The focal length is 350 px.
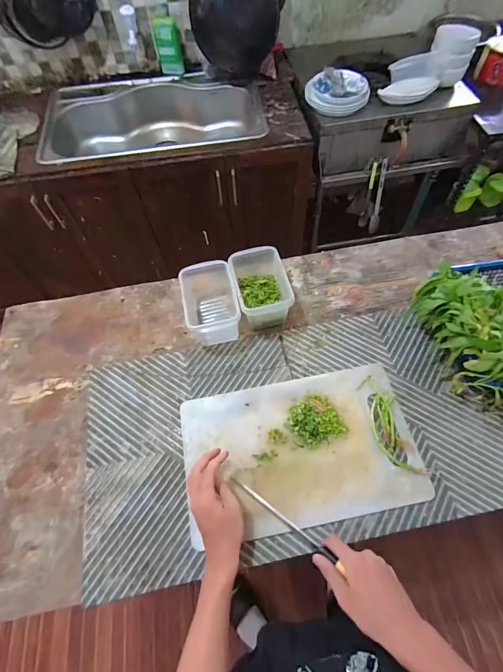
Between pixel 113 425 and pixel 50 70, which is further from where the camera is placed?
pixel 50 70

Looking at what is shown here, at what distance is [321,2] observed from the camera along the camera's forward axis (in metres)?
1.387

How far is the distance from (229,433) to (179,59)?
156.1 centimetres

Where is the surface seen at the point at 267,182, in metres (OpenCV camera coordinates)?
(0.063, -0.580, 1.328)

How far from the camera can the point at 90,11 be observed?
51.11 inches

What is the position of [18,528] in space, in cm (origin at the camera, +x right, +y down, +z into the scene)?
(-38.8, 32.1, 57.9)

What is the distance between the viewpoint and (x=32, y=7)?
123.9 cm

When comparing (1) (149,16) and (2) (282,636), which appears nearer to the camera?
(2) (282,636)

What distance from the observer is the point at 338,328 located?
72.9 cm

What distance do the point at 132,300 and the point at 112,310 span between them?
0.161ft

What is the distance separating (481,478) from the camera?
57.7cm

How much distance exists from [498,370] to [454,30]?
125.4 cm

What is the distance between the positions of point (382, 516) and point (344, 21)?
180.6 cm

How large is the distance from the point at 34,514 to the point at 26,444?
129 millimetres

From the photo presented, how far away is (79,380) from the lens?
0.715 m

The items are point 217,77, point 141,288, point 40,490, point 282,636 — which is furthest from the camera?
point 217,77

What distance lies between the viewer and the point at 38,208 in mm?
1305

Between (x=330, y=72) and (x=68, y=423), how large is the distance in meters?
1.433

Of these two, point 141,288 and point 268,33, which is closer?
point 141,288

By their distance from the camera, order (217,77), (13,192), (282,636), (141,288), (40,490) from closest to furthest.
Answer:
(282,636) → (40,490) → (141,288) → (13,192) → (217,77)

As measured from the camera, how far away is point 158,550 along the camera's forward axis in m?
0.549

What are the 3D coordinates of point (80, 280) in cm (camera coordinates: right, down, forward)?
(-78.9, -25.4, 161.9)

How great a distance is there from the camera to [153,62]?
1.453 meters
